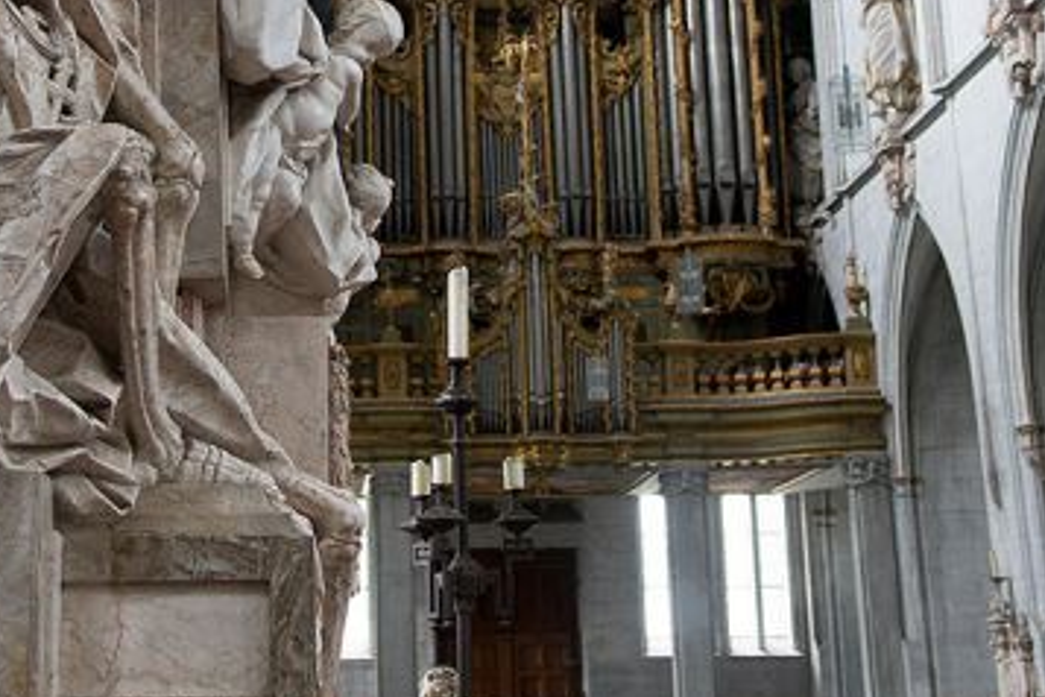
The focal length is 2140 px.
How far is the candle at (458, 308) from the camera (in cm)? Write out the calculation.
Edge pixels: (458, 265), (457, 363)
Physical size ≈ 37.0 cm
Apparent size = √((458 - 457)² + (363 - 265)²) = 98 px
Distance from the camera = focal length × physical size / apparent size = 2140 × 37.0 / 98 = 808.0 cm
